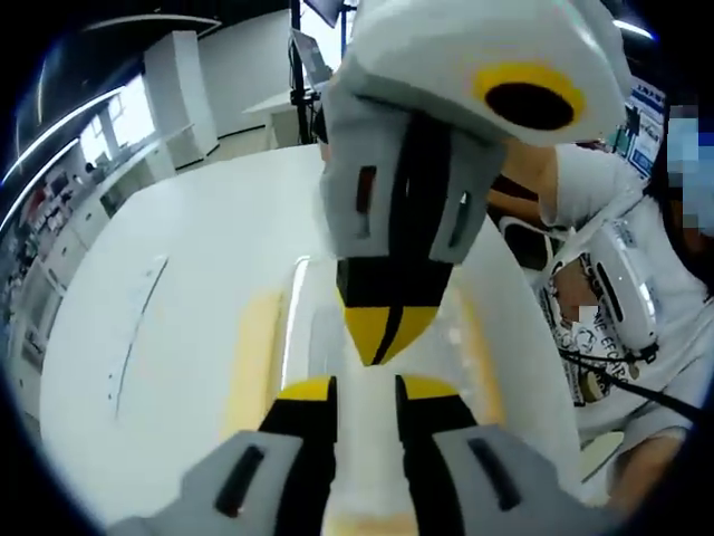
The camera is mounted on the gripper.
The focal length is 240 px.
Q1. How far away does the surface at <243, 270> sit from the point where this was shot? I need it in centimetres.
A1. Approximately 29.0 cm

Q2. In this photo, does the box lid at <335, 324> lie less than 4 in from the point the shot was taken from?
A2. No

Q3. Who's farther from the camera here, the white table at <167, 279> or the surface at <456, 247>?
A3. The white table at <167, 279>

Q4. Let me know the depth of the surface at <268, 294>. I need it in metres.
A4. Approximately 0.264 m

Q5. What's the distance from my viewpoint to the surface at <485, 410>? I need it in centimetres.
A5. Approximately 16.6 cm

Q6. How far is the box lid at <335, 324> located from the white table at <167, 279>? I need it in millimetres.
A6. Approximately 293 mm

